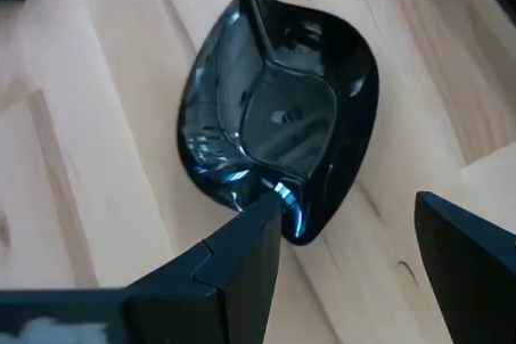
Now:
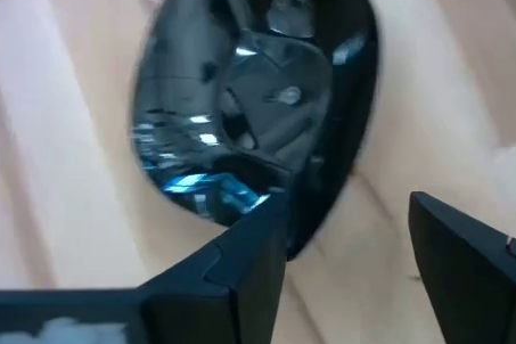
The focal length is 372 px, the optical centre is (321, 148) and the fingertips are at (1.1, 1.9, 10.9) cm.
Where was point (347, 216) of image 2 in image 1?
[349, 215]
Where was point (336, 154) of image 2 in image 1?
[342, 166]
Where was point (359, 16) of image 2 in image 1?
[365, 64]
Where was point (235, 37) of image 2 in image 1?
[261, 71]
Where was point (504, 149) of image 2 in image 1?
[468, 166]
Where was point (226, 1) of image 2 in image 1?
[258, 47]
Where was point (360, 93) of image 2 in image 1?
[364, 122]
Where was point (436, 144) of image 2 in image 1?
[418, 159]
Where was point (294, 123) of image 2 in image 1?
[306, 141]
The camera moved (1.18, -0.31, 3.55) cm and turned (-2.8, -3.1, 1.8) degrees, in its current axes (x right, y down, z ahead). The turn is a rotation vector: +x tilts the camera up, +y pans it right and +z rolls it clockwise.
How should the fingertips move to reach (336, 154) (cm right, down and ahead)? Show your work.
In image 1: (342, 166)
Lens distortion: small
Corrected for the turn = (342, 166) rotated by (2.8, 3.1, -1.8) degrees = (363, 147)
Disparity in x = 363 - 336 = 27 px
Pixels from centre = 363 - 321 = 42 px
Depth = (focal length · move right - pixels from centre · move ahead) / disparity = (372 · 1.18 - 42 · 3.55) / 27 = (438.96 - 149.1) / 27 = 289.86 / 27 = 10.7 cm
Right of the camera = (x - centre x) · depth / focal length = (336 - 321) · 10.7 / 372 = 0.4 cm
Down from the camera = (y - centre y) · depth / focal length = (154 - 148) · 10.7 / 372 = 0.2 cm
From the fingertips = (right, down, depth) - fingertips = (0.4, 0.2, 10.7) - (1.1, 1.9, 10.9) = (-0.7, -1.7, -0.2) cm
Would closing now pinch that exact spot? maybe
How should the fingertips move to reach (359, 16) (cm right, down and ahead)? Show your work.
In image 1: (365, 64)
Lens distortion: small
Corrected for the turn = (365, 64) rotated by (2.8, 3.1, -1.8) degrees = (383, 42)
Disparity in y = 42 - 16 = 26 px
Pixels from centre = 42 - 148 = -106 px
Depth = (focal length · move down - pixels from centre · move ahead) / disparity = (372 · (-0.31) - (-106) · 3.55) / 26 = (-115.32 - (-376.3)) / 26 = 260.98 / 26 = 10.0 cm
Right of the camera = (x - centre x) · depth / focal length = (359 - 321) · 10.0 / 372 = 1.0 cm
Down from the camera = (y - centre y) · depth / focal length = (16 - 148) · 10.0 / 372 = -3.5 cm
From the fingertips = (right, down, depth) - fingertips = (1.0, -3.5, 10.0) - (1.1, 1.9, 10.9) = (-0.1, -5.4, -0.9) cm
Would closing now pinch that exact spot? no
